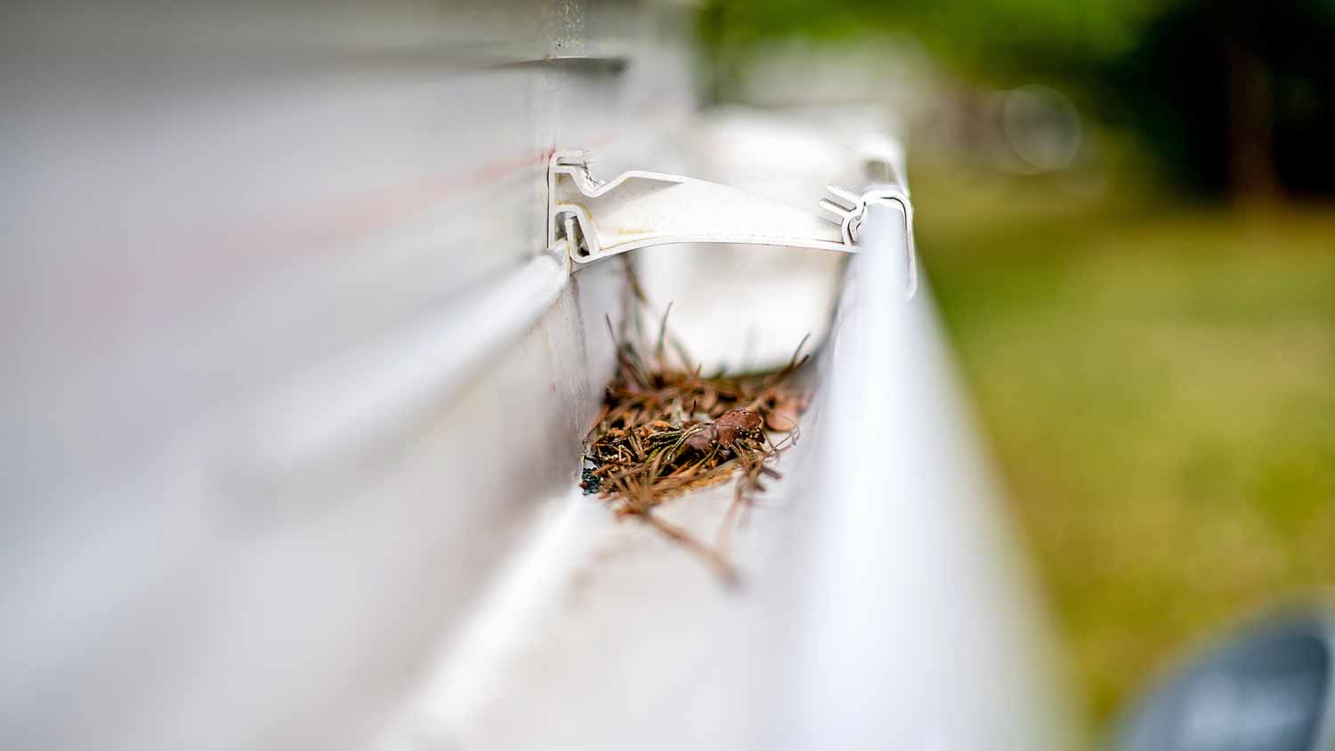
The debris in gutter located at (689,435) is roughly 8.1 centimeters across.
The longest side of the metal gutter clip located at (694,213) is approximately 13.3 centimeters.
